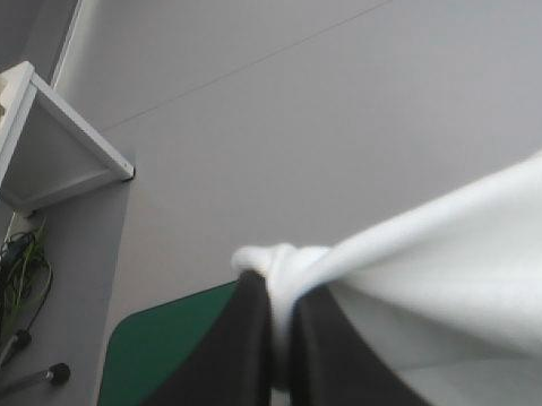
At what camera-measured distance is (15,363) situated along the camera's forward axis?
2.02 meters

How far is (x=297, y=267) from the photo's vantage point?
0.12 m

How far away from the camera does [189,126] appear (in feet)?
7.40

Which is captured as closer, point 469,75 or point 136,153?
point 469,75

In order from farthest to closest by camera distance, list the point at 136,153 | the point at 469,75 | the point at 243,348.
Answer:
the point at 136,153 → the point at 469,75 → the point at 243,348

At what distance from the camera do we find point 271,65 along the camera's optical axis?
2.19 m

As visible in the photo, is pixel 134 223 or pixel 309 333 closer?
pixel 309 333

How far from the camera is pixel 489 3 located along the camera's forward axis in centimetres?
177.5

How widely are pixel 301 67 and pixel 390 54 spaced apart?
0.36 m

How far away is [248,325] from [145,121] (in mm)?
2455

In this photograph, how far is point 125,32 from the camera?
122.85 inches

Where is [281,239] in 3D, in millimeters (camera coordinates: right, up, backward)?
(30, -106, -1660)

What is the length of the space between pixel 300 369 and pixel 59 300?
2.19 metres

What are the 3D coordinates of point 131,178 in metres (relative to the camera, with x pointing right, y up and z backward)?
(-0.558, 0.101, -2.252)

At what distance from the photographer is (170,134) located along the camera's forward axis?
90.14 inches

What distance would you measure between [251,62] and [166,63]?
57.3cm

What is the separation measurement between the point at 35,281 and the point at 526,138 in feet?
6.07

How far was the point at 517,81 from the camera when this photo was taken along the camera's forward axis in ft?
5.03

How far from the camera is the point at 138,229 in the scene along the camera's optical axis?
2062mm

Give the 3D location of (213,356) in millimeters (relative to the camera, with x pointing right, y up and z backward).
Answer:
(-9, -23, -86)

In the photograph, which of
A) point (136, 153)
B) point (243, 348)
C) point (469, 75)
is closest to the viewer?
point (243, 348)

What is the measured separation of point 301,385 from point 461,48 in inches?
71.10
